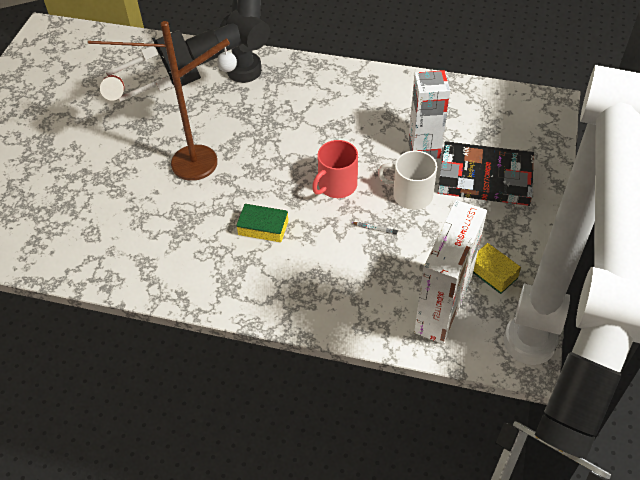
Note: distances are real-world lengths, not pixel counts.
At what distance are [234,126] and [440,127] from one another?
484 millimetres

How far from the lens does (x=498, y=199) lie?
1678 mm

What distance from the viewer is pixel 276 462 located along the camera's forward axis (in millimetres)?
2199

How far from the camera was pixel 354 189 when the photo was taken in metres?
1.706

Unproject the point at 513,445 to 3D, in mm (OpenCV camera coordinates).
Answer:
(231, 245, 939)

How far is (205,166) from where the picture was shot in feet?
5.732

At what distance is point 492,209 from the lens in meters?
1.672

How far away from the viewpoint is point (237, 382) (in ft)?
7.718

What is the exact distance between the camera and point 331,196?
5.576ft

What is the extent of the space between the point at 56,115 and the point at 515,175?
3.534ft

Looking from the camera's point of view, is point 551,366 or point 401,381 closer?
point 551,366

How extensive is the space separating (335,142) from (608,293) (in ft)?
2.953

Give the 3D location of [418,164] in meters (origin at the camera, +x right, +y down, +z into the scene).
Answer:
(0.211, -0.162, 1.684)

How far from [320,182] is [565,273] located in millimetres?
616

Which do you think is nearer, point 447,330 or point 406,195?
point 447,330

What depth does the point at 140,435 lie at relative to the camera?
2257mm

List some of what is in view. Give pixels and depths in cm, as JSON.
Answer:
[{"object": "sponge", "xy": [262, 222], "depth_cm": 162.0}]

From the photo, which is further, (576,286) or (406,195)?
(576,286)
